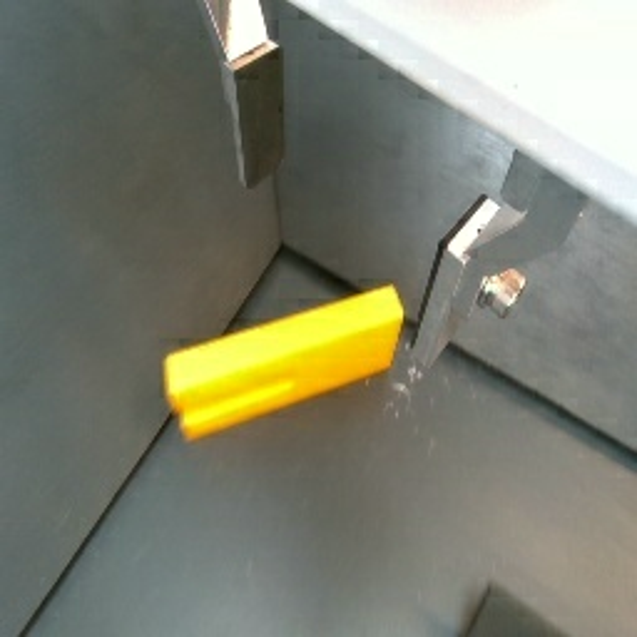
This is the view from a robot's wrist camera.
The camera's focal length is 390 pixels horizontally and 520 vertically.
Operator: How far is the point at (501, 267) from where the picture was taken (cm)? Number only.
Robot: 10.5
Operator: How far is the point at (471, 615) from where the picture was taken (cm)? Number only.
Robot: 22.4
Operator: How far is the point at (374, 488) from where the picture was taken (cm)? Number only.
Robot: 25.5
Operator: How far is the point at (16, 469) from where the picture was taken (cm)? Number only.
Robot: 20.7
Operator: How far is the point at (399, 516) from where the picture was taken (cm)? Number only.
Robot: 24.8
